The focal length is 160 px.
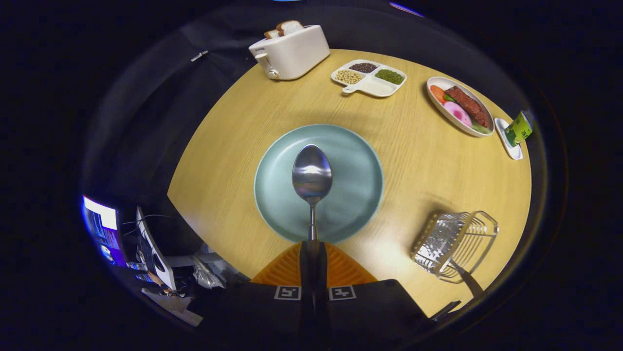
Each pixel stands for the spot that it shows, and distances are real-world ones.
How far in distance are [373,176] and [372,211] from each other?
6.1 centimetres

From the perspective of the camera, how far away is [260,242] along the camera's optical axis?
0.831ft

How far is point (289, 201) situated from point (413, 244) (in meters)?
0.215

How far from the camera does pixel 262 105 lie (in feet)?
1.105

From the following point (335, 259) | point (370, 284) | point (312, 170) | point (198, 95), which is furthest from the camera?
point (198, 95)

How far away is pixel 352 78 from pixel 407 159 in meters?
0.245

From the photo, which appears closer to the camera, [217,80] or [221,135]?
[221,135]

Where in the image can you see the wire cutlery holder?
(452, 245)

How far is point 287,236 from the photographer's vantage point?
0.219 metres

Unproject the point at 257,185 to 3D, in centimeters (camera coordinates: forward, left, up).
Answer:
(25.1, 9.6, -0.6)

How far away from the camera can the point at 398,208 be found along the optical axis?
21.5 centimetres

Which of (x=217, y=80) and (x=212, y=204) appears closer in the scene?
(x=212, y=204)

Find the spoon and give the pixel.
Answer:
(312, 175)

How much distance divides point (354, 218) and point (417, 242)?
11.6 cm

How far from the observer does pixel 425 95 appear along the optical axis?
25.3 centimetres

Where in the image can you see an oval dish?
(462,109)

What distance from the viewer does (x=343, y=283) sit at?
73 millimetres

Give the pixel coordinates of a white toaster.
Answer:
(292, 54)

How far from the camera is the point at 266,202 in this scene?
0.252m

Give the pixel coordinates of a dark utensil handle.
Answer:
(466, 279)

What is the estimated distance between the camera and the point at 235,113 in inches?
13.85

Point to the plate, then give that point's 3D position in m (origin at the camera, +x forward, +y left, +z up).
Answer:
(351, 195), at (0.231, -0.052, -0.023)

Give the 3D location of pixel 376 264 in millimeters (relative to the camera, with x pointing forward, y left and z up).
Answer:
(202, -94, -146)
